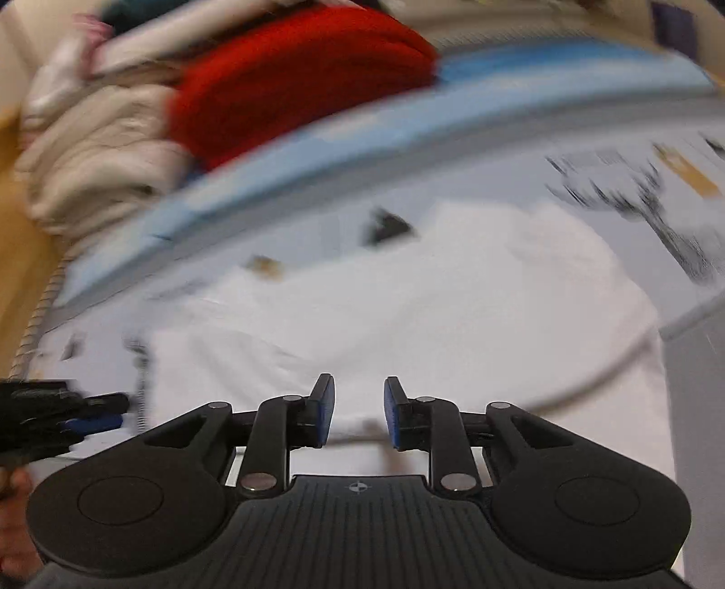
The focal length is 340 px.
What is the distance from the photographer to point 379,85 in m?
0.580

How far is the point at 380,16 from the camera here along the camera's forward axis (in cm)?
49.6

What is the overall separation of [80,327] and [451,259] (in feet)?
2.223

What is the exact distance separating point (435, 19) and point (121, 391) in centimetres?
128.7

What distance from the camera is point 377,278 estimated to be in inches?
12.99

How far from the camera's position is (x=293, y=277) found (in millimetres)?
371

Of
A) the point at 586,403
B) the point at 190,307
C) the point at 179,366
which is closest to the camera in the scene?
the point at 586,403

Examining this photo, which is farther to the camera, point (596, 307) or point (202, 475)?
point (596, 307)

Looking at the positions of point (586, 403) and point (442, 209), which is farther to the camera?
point (442, 209)

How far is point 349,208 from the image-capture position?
16.57 inches

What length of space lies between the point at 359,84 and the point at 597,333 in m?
0.607

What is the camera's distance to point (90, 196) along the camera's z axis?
63.1 centimetres

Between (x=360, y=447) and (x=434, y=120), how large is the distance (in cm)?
48.8

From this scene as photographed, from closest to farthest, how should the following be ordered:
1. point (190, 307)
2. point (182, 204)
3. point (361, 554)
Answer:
point (361, 554) < point (190, 307) < point (182, 204)

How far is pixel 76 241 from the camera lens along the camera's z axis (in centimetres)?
72.7

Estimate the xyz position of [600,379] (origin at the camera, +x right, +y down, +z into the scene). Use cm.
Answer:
(17.5, 5.5, 19.7)

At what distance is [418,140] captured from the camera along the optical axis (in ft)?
1.571

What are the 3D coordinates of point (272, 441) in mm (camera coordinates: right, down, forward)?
(-20, 32, 74)

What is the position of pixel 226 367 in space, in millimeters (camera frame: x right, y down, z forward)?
(-134, 63, 323)

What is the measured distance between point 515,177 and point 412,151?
0.563 feet

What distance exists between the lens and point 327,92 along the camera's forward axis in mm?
577

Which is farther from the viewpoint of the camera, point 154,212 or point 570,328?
point 154,212

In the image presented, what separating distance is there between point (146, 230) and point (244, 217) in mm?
277
